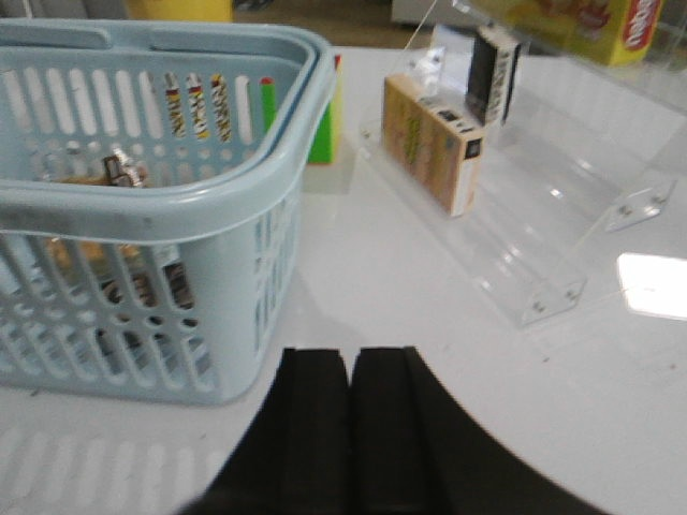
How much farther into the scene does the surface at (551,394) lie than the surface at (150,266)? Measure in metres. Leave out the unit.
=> 0.107
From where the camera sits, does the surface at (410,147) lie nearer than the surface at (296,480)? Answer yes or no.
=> No
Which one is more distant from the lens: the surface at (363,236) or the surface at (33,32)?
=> surface at (363,236)
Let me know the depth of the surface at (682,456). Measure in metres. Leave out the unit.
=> 0.327
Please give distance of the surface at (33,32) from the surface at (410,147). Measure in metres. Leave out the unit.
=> 0.343
